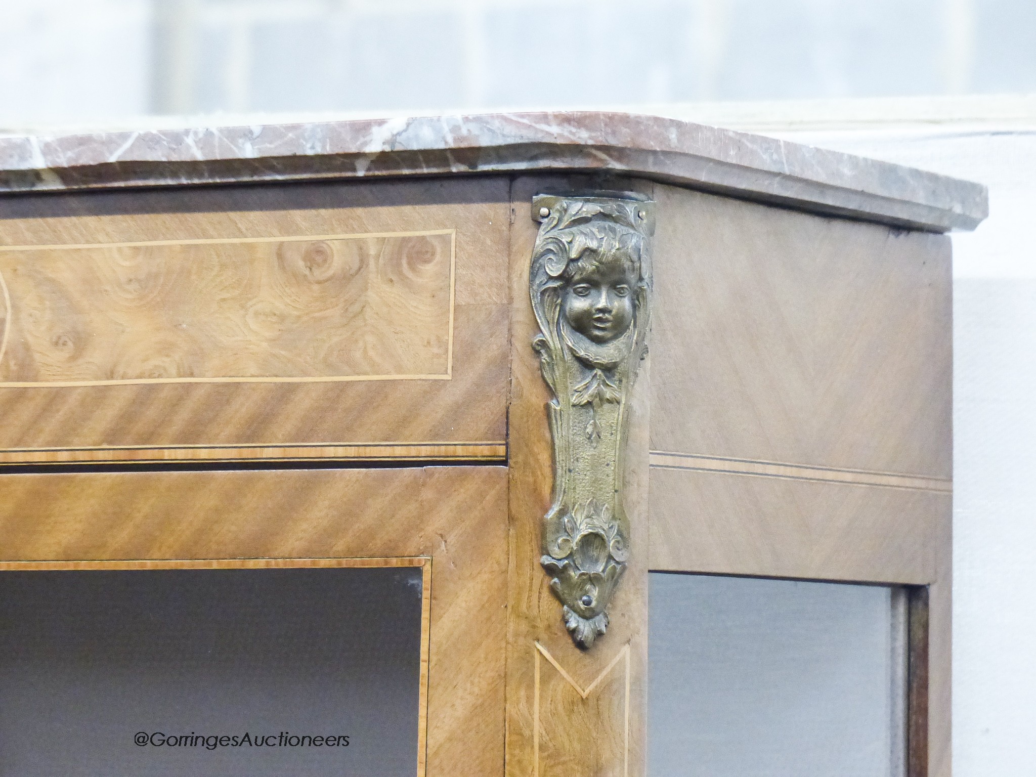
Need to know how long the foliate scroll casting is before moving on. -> 17.0 cm
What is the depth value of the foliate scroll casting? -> 74.8 cm
